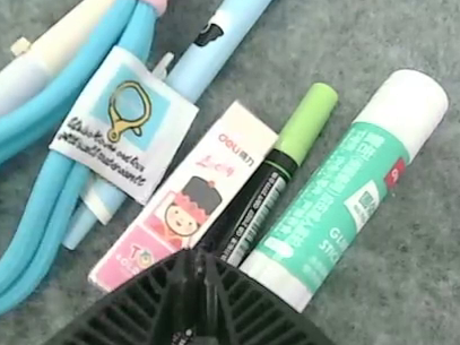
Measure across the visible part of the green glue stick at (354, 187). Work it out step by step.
True span ≈ 1.8 cm
Edges: (322, 164), (379, 205)
Span in the image = √((379 − 322)² + (205 − 164)²) = 70 px
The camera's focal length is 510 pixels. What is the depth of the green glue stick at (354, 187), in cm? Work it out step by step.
Depth = focal length × true span ÷ span in the image = 510 × 1.8 ÷ 70 = 13.1 cm
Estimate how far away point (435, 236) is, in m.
0.153
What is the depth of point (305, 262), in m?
0.126
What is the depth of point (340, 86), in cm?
15.7
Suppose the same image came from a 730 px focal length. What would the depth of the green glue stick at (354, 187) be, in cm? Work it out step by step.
Depth = focal length × true span ÷ span in the image = 730 × 1.8 ÷ 70 = 18.8 cm
